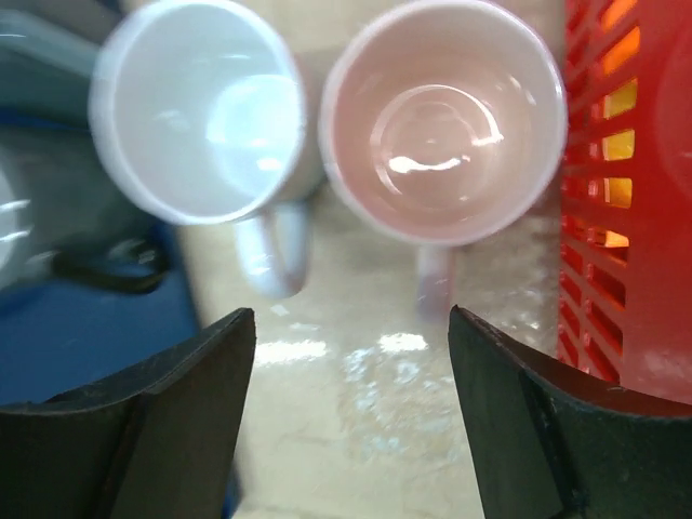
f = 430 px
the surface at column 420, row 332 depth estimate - 0.258 meters
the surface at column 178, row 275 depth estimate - 0.273 meters
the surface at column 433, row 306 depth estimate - 0.179 meters
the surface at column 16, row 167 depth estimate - 0.191 meters
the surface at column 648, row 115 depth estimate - 0.117 meters
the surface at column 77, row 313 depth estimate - 0.296 meters
